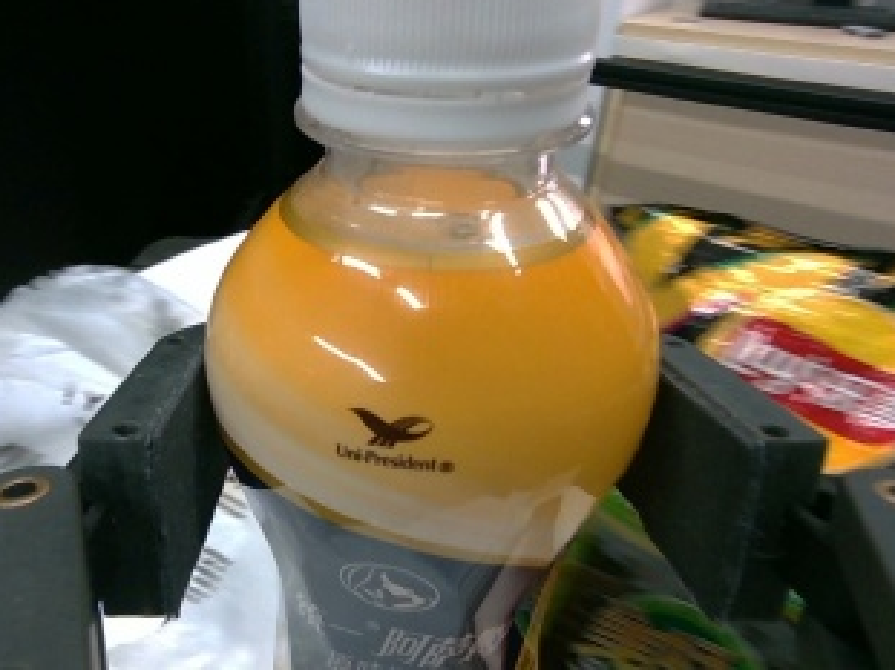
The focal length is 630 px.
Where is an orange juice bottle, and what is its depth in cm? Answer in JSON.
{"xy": [430, 369], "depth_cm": 6.5}
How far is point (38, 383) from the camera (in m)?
0.396
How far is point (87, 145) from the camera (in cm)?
135.2
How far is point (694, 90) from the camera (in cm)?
100.4
